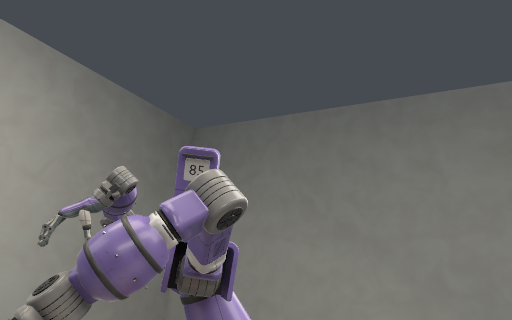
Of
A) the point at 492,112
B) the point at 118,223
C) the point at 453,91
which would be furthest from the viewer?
the point at 453,91

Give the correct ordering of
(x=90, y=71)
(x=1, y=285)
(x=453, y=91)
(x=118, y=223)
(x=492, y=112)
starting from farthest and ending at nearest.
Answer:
(x=90, y=71)
(x=453, y=91)
(x=492, y=112)
(x=1, y=285)
(x=118, y=223)

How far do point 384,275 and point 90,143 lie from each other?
4938mm

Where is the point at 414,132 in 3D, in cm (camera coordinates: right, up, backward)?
(243.7, 42.3, -521.4)

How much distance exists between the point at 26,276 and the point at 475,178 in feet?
20.38

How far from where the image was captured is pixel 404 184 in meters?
5.06

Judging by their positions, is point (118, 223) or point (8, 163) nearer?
point (118, 223)

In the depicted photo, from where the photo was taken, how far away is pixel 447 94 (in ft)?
16.84

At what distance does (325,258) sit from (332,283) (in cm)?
37.9

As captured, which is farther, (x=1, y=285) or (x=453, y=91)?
(x=453, y=91)

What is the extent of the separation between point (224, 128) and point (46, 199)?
3.56m

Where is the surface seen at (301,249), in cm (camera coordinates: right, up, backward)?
(74.9, -147.3, -558.1)

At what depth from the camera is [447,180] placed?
15.709 ft

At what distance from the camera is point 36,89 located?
482.4 centimetres

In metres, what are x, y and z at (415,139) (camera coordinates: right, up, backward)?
(2.434, 0.313, -5.175)

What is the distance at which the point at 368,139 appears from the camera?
5.55 m

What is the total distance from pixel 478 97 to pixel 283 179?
3242 mm

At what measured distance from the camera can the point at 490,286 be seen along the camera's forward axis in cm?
419.9

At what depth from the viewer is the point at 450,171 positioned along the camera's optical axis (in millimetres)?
4802

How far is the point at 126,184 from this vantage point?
0.98 meters

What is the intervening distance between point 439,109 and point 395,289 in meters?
2.73

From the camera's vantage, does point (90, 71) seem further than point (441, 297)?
Yes

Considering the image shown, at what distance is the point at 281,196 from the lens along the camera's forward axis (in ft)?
19.89
